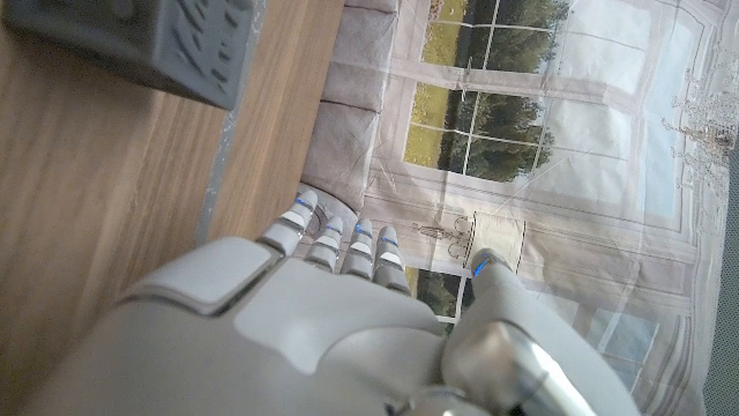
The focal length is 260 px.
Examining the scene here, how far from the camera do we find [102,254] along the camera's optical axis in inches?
5.64

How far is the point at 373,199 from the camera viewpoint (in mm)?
520

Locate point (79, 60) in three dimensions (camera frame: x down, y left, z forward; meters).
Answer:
(-0.064, 0.130, 0.113)

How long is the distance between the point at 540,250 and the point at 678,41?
45.8cm

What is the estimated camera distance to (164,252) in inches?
7.45

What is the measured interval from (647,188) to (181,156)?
72.7 cm

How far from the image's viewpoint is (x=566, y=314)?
1.720ft

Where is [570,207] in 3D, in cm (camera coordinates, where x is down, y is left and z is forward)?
(-1.7, -38.0, 49.6)

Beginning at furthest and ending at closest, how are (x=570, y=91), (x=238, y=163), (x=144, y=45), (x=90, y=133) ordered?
(x=570, y=91), (x=238, y=163), (x=90, y=133), (x=144, y=45)

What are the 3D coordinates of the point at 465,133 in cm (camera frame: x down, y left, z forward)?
(-15.4, -18.3, 51.4)

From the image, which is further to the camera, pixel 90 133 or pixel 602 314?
pixel 602 314

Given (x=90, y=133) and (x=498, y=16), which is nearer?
(x=90, y=133)

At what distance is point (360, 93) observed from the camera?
514 millimetres

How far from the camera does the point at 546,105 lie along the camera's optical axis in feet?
1.581

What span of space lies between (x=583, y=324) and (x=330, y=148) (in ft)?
1.989

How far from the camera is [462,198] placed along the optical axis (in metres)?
0.513

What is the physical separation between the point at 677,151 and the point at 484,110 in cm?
39.2

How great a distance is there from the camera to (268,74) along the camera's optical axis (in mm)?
283

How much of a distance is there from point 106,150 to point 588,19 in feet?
2.297

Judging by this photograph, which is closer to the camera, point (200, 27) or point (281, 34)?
point (200, 27)

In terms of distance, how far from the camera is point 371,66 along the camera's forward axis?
515 mm

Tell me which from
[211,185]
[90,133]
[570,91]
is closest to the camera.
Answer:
[90,133]

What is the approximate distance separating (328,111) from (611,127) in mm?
533
